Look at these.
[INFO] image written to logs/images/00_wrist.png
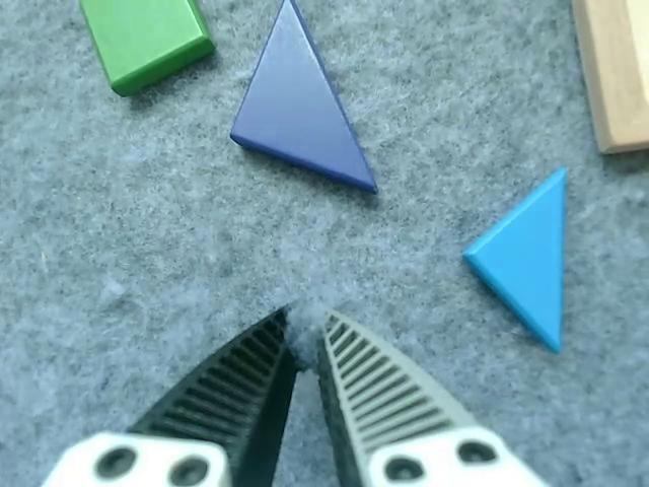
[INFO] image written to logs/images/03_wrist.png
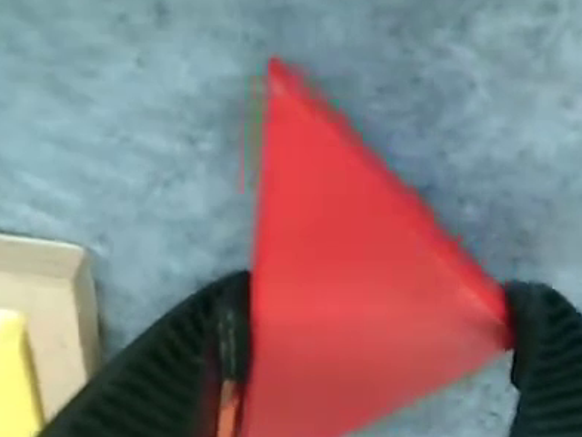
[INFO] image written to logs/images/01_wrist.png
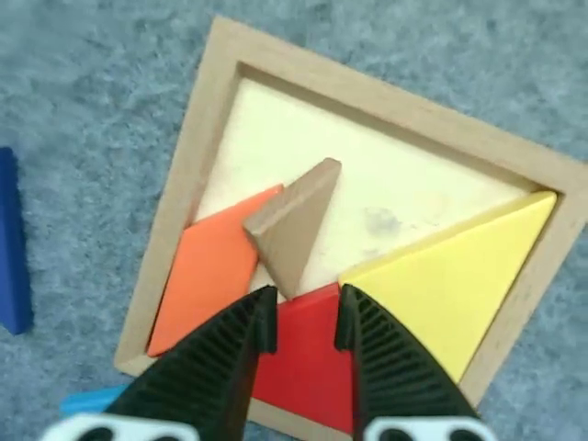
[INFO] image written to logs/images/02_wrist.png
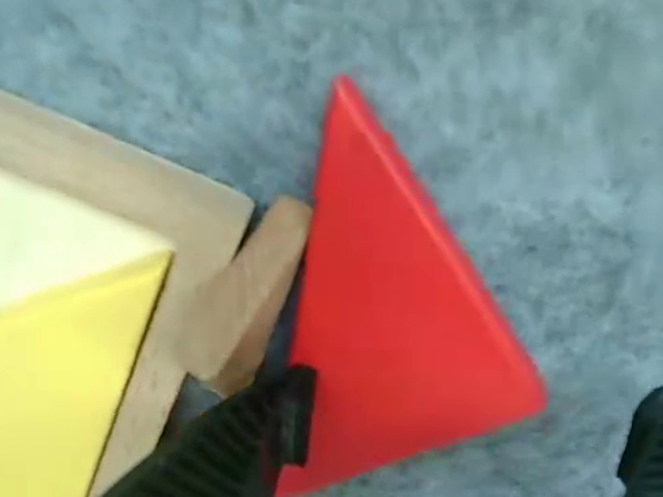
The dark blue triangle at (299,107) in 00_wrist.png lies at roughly 5 inches from the camera.
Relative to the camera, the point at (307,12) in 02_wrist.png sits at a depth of 3 inches.
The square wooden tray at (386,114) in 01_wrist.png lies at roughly 5 inches from the camera.
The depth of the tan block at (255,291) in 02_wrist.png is 4 inches.
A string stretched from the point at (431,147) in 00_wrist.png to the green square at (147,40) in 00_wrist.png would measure 4 inches.
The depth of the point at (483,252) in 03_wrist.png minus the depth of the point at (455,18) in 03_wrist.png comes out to 1 inch.
